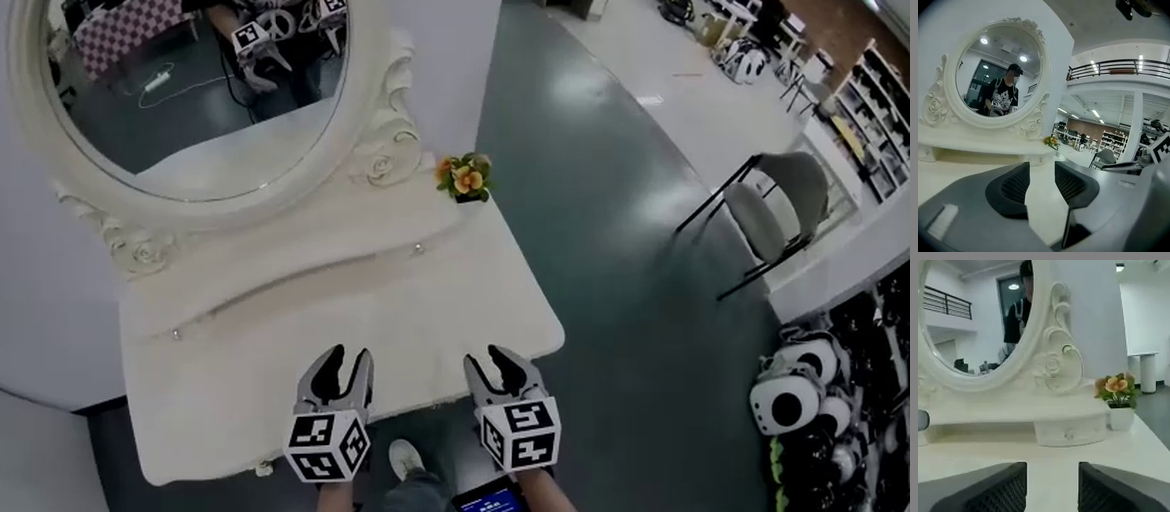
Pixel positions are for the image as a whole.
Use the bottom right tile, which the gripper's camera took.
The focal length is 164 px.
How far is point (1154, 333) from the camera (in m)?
2.89
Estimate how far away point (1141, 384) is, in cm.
293.3
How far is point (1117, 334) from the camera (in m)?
0.47
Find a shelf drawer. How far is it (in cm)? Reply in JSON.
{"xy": [1067, 426], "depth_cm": 36.4}
